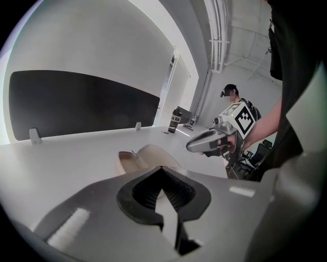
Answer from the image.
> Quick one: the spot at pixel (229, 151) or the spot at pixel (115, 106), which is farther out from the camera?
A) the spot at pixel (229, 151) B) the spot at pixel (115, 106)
B
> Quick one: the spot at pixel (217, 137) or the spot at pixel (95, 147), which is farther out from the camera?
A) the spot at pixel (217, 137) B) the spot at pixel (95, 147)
B
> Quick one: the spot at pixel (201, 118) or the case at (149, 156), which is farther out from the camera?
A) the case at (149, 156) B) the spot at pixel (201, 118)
B
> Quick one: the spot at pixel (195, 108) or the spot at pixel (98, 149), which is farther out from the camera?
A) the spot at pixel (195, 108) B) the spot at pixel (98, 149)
A
